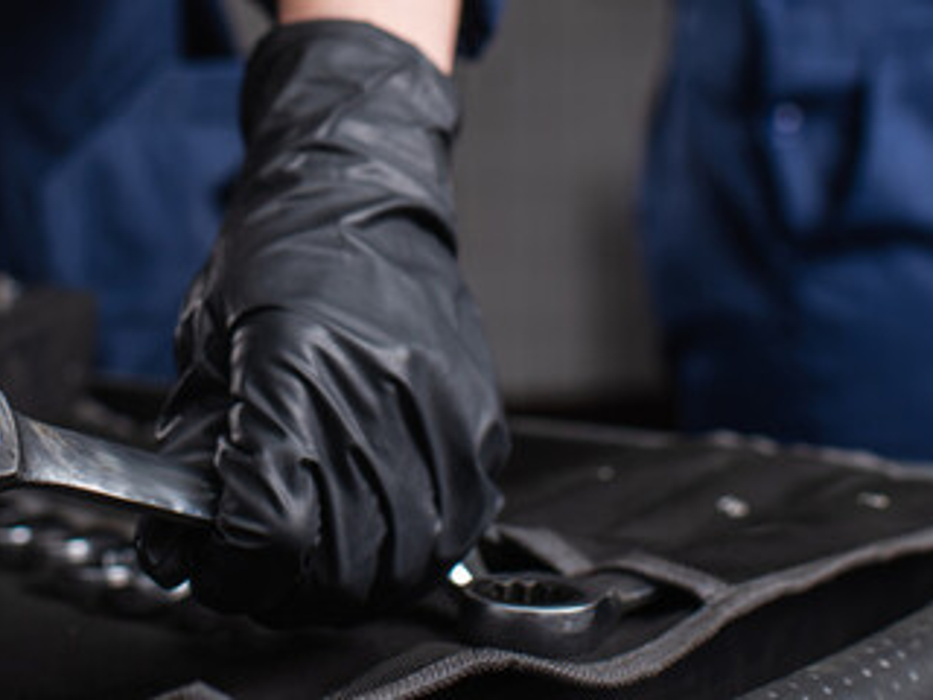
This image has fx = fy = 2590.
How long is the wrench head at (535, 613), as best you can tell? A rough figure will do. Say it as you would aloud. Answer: Four centimetres.
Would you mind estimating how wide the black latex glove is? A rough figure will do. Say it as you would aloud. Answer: Nine centimetres.
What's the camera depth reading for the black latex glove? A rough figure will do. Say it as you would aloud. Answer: Seventy-three centimetres.
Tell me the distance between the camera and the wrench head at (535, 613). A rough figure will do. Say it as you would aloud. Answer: Seventy centimetres.
